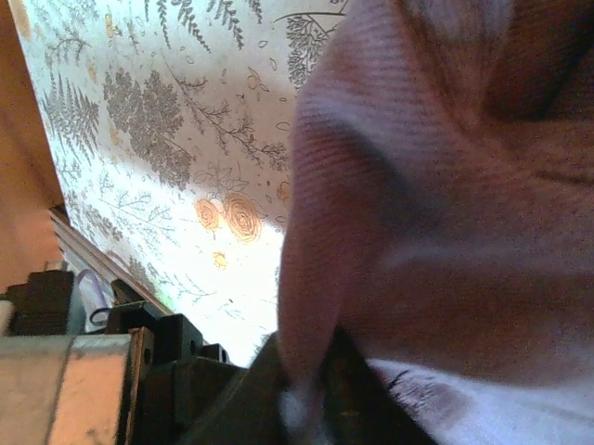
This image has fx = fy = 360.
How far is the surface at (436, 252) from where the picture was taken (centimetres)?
11.7 cm
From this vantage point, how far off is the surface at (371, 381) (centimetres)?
6.4 cm
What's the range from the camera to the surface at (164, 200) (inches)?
12.5 in
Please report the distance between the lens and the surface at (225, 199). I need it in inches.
10.1 in
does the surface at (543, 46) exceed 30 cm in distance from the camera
no
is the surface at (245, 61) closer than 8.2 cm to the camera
no
